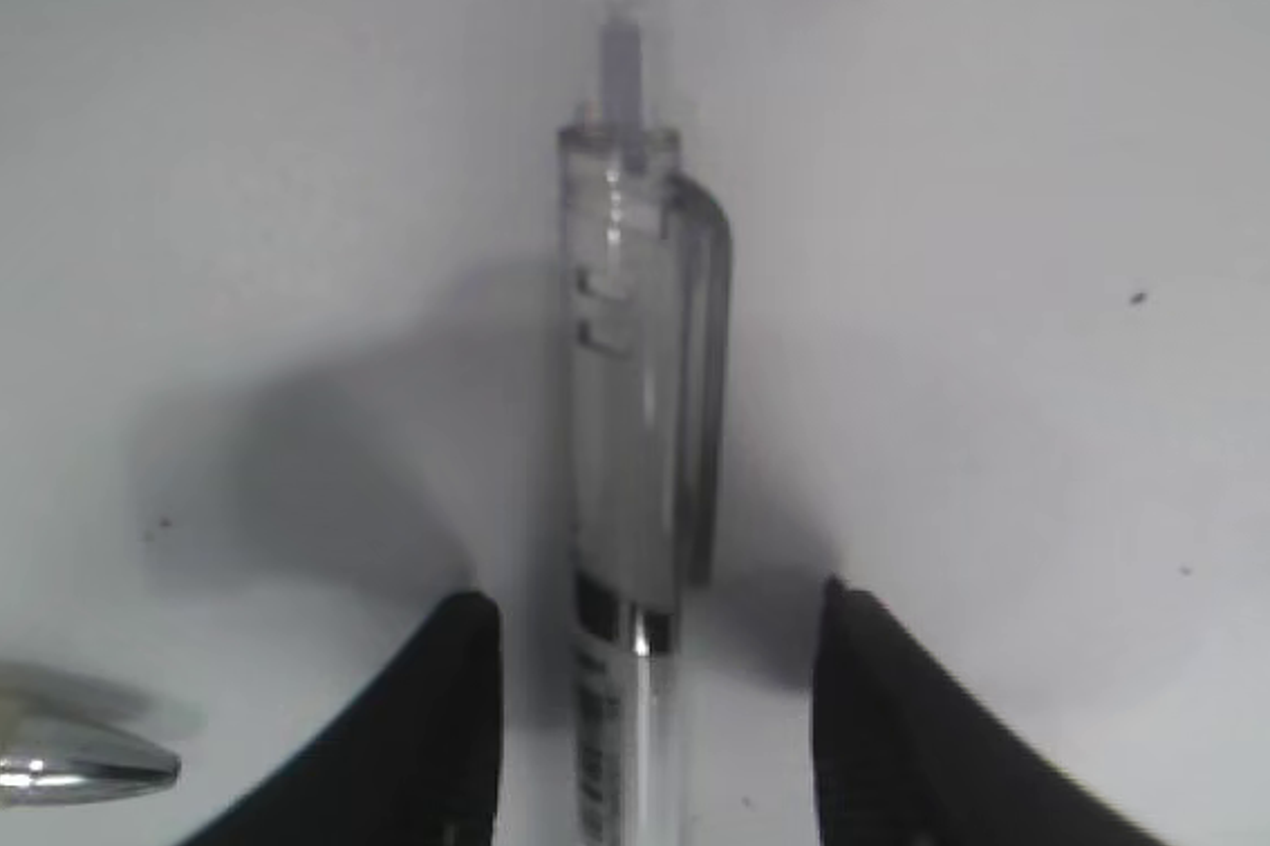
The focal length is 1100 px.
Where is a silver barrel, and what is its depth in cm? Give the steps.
Location: (635, 553)
Opposite edges: (572, 474), (720, 474)
Size in the image = 720 - 572 = 148 px
Real size ~ 1.5 cm
Depth = focal length * real size / size in the image = 1100 * 1.5 / 148 = 11.1 cm
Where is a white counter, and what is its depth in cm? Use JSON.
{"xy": [1042, 218], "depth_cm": 10.4}
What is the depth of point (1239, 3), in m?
0.097
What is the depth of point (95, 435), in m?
0.109
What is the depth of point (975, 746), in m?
0.086
